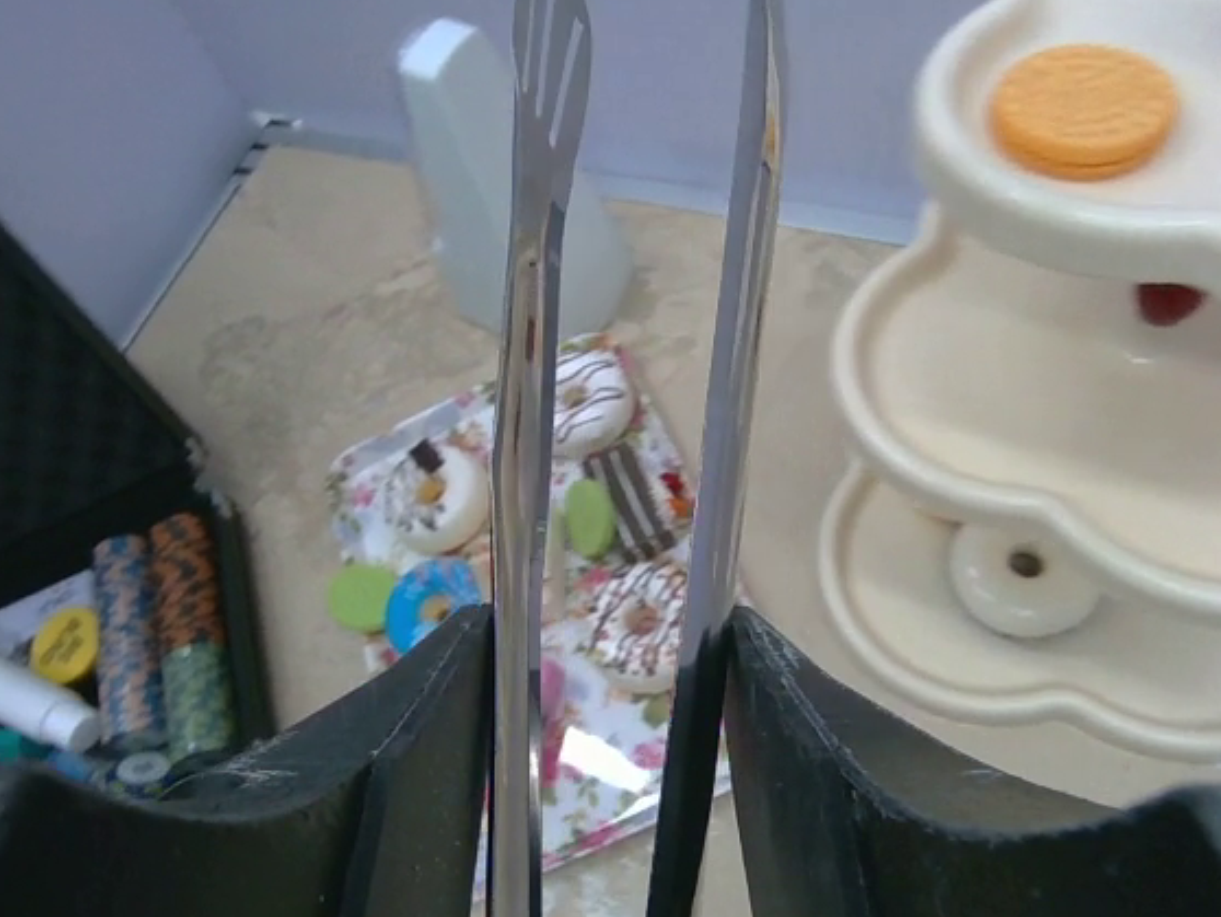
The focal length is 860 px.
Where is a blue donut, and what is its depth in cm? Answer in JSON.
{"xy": [440, 578], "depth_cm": 48.8}
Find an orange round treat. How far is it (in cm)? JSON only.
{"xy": [1077, 112], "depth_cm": 23.4}
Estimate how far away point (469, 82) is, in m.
0.428
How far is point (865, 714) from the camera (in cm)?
9.5
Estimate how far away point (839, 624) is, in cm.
44.0
